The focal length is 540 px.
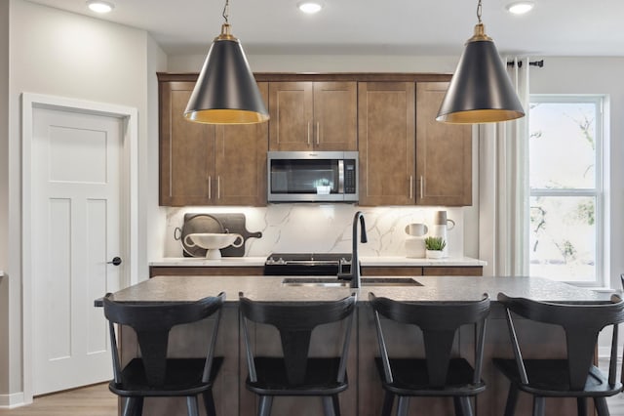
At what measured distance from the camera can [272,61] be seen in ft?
15.9

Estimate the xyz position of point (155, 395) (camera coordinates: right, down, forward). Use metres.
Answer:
(-0.58, 0.69, 2.01)

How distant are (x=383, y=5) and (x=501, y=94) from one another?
5.51 ft

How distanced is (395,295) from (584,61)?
3.65 m

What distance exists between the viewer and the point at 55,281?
3.80m

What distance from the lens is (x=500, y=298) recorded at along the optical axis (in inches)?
87.1

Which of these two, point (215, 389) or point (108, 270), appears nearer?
point (215, 389)

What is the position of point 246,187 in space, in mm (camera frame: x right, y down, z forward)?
(-550, -167, 4527)

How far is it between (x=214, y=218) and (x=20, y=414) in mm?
2075

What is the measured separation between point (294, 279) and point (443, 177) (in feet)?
6.63

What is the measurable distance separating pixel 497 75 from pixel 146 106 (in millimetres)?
2765

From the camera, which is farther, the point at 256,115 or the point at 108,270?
the point at 108,270

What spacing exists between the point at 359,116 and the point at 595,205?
91.7 inches

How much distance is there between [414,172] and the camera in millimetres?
4531

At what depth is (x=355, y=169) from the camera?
4.48 metres

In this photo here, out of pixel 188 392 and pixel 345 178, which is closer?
pixel 188 392

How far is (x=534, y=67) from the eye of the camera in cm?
485

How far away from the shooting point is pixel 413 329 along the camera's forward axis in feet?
7.95

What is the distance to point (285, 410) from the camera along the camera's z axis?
2420 millimetres

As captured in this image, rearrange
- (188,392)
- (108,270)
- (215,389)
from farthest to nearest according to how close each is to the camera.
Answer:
1. (108,270)
2. (215,389)
3. (188,392)

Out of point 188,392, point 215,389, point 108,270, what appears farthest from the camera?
point 108,270

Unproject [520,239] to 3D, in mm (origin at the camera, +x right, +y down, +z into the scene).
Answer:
(1796, 273, 4676)

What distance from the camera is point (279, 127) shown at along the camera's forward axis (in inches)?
178
